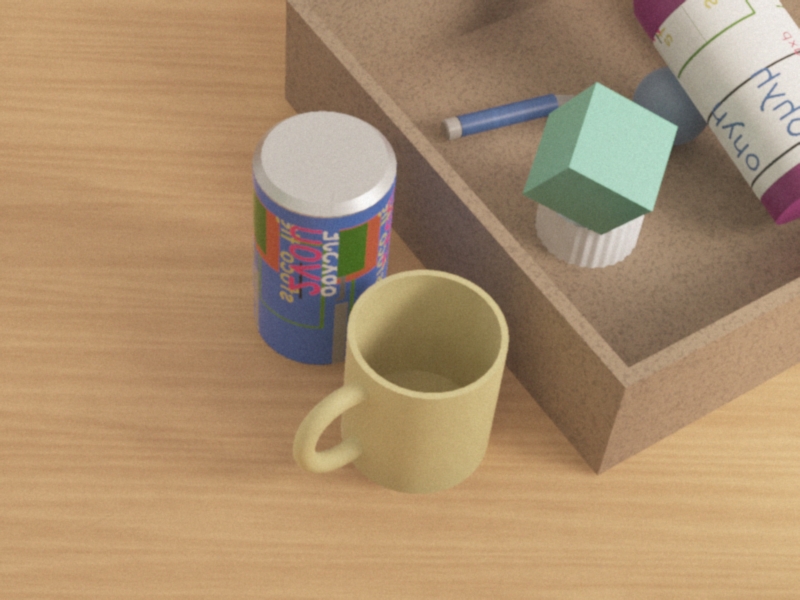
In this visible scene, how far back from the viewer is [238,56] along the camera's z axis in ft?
2.963

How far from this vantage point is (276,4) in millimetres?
934

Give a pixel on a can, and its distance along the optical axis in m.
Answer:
(318, 230), 0.679 m

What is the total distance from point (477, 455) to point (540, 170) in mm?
151

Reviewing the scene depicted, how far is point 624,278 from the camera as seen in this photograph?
812 mm

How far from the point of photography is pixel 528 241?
2.703 ft

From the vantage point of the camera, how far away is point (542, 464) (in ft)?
2.424

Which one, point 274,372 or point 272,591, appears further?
point 274,372

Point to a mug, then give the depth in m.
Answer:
(416,354), 0.753 m

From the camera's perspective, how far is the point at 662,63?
3.020ft

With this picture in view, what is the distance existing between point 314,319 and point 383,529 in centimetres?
10.6

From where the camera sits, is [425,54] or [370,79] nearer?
[370,79]

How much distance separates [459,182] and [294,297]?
0.102 meters

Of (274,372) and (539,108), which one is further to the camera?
(539,108)

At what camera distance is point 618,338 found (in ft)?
2.581

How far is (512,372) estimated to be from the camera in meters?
0.771

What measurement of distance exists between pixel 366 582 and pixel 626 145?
0.817 feet

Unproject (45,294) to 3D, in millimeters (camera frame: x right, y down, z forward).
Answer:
(-184, -3, 783)

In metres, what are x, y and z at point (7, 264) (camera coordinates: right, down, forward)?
(-0.206, -0.019, 0.793)
